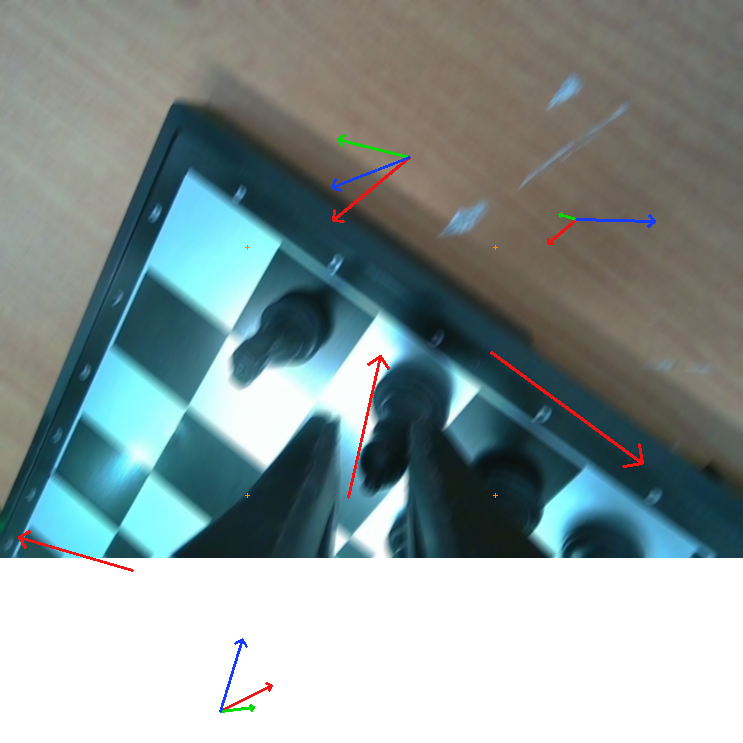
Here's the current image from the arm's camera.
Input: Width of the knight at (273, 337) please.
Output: 1.5 centimetres.
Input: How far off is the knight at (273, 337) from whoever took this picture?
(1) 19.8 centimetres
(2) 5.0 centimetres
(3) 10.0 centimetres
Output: (3) 10.0 centimetres
